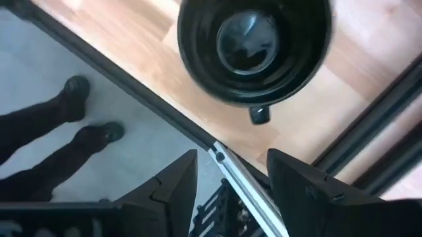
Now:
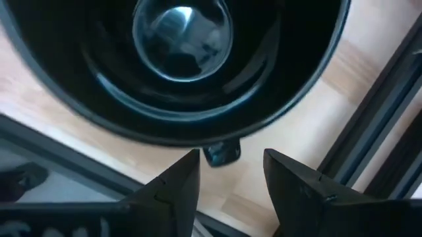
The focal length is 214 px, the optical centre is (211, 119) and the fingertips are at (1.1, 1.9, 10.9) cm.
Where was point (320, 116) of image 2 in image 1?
[337, 106]
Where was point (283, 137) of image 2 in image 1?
[306, 117]
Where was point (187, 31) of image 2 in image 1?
[249, 32]
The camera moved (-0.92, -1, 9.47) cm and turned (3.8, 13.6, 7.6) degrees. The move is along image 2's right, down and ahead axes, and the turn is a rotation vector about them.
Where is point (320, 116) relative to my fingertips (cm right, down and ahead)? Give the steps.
Match in image 1: (337, 106)
Lens distortion: small
With the camera's turn undone = (337, 106) rotated by (-3.8, -13.6, -7.6) degrees = (274, 109)
Parallax in x = 274 − 320 = -46 px
Pixels from centre = 274 − 211 = 63 px
Depth = (focal length × move right − pixels from centre × move ahead) ÷ parallax = (214 × (-0.92) − 63 × 9.47) ÷ (-46) = (-196.88 − 596.61) ÷ (-46) = -793.49 ÷ (-46) = 17.2 cm
Right of the camera = (x − centre x) × depth ÷ focal length = (320 − 211) × 17.2 ÷ 214 = 8.8 cm
Down from the camera = (y − centre y) × depth ÷ focal length = (116 − 119) × 17.2 ÷ 214 = -0.2 cm
Offset = (right, down, depth) − fingertips = (8.8, -0.2, 17.2) − (1.1, 1.9, 10.9) = (7.7, -2.1, 6.3) cm
Would closing now pinch that exact spot? no
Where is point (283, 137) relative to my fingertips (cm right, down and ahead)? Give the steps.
Match in image 1: (306, 117)
Lens distortion: small
With the camera's turn undone = (306, 117) rotated by (-3.8, -13.6, -7.6) degrees = (250, 122)
Parallax in x = 250 − 283 = -33 px
Pixels from centre = 250 − 211 = 39 px
Depth = (focal length × move right − pixels from centre × move ahead) ÷ parallax = (214 × (-0.92) − 39 × 9.47) ÷ (-33) = (-196.88 − 369.33) ÷ (-33) = -566.21 ÷ (-33) = 17.2 cm
Right of the camera = (x − centre x) × depth ÷ focal length = (283 − 211) × 17.2 ÷ 214 = 5.8 cm
Down from the camera = (y − centre y) × depth ÷ focal length = (137 − 119) × 17.2 ÷ 214 = 1.4 cm
Offset = (right, down, depth) − fingertips = (5.8, 1.4, 17.2) − (1.1, 1.9, 10.9) = (4.7, -0.5, 6.3) cm
Would closing now pinch that exact spot? no
